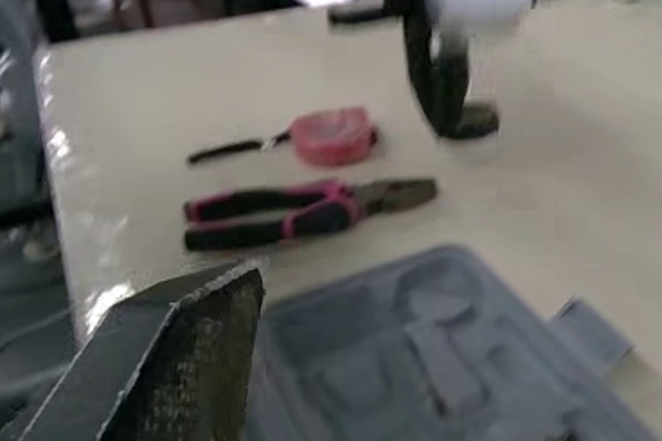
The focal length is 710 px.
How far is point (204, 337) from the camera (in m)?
0.079
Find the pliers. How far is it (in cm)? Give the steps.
Position in the image: (328, 207)
Edge pixels: (190, 225), (434, 197)
Size in pixels = √((434 − 190)² + (225 − 197)²) = 246 px
Physical size ≈ 14.9 cm
Depth = focal length × physical size ÷ size in pixels = 710 × 14.9 ÷ 246 = 43.0 cm
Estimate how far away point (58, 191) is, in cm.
46.4
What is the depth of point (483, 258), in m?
0.395
